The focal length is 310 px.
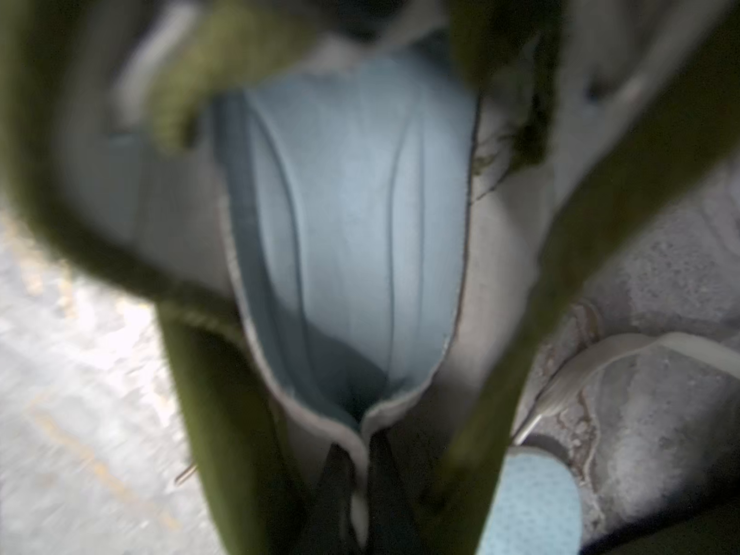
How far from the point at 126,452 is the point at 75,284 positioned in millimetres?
60

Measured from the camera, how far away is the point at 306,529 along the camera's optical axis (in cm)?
6.1

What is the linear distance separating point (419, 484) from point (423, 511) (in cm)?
1.8

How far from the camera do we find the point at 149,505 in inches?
4.65

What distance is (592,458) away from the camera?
0.147 meters

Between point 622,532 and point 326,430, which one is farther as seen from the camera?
point 622,532

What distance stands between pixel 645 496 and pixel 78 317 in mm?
253

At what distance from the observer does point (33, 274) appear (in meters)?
0.094

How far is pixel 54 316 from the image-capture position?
9.8cm

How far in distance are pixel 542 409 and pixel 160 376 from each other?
15.1 centimetres

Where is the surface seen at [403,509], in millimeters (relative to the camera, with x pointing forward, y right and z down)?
(65, 7, 45)

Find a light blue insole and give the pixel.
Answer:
[354, 215]

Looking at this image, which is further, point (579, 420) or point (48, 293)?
point (579, 420)

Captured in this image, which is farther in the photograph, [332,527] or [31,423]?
[31,423]

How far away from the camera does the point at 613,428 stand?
0.474ft

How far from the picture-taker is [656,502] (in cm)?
16.0

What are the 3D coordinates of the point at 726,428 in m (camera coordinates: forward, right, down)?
(0.156, 0.172, 0.068)

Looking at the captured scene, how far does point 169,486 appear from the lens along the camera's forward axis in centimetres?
11.7
